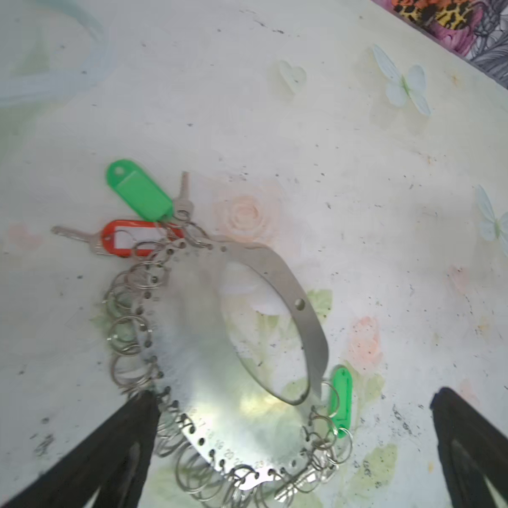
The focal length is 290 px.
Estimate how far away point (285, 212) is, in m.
0.253
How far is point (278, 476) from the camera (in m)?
0.202
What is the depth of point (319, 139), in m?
0.293
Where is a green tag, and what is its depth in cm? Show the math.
Pixel: (130, 182)
Opposite edges: (127, 204), (151, 179)
Span in the image = √((151 - 127)² + (204 - 179)²) = 35 px
True span ≈ 2.2 cm
Distance = focal length · true span / span in the image = 290 · 2.2 / 35 = 18.2 cm
